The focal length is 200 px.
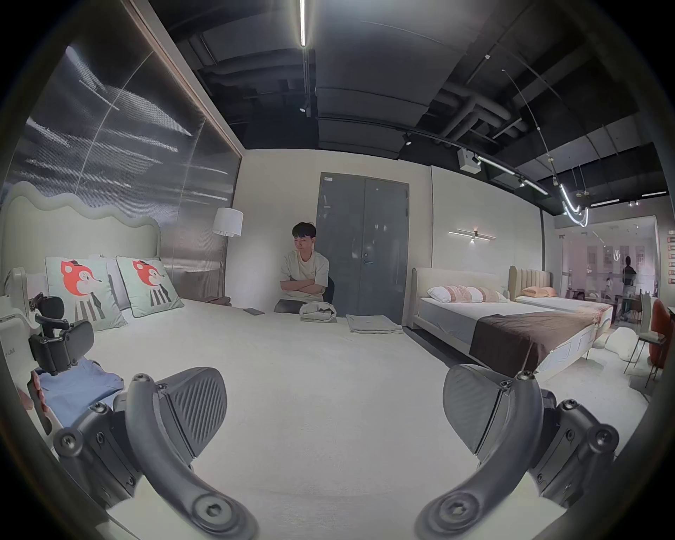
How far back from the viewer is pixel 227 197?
2.61m

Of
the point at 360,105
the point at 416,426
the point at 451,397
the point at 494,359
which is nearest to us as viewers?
the point at 451,397

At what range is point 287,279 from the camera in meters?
1.72

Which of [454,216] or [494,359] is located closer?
[494,359]

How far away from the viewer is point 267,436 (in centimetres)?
28.2

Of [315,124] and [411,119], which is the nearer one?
[411,119]

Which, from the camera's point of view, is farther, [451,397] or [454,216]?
[454,216]

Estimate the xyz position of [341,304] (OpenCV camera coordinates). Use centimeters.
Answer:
(5.1, 48.6, 290.5)

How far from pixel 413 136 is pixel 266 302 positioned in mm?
3820

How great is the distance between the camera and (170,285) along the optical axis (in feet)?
3.35

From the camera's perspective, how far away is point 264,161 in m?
2.79

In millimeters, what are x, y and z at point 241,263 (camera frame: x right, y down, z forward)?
(-1421, -108, 2731)

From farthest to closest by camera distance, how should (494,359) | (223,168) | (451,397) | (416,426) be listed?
1. (223,168)
2. (494,359)
3. (416,426)
4. (451,397)

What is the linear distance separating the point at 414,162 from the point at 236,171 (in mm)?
2990

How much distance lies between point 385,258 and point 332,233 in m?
0.87

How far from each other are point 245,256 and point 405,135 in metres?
2.76

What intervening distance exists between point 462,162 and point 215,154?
410.6cm

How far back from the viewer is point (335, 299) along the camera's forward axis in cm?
289.4

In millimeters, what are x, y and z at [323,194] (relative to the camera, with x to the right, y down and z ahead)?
(-218, -1159, 2867)

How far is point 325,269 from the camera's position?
1.74m

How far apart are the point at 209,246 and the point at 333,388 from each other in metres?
2.52

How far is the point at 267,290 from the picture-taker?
2.77 metres

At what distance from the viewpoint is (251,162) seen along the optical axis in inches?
108.97
